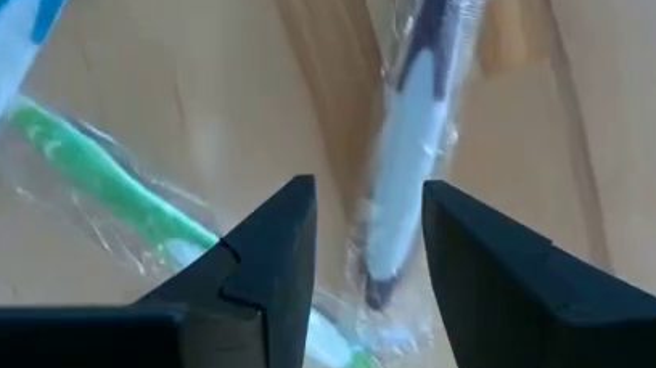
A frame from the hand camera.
vertical offset of the purple-and-white toothbrush at [436, 55] from the tool axis in the gripper's frame (centimeters)?
2.4 up
I need to center on the purple-and-white toothbrush at [436, 55]. Shift left or right?
right
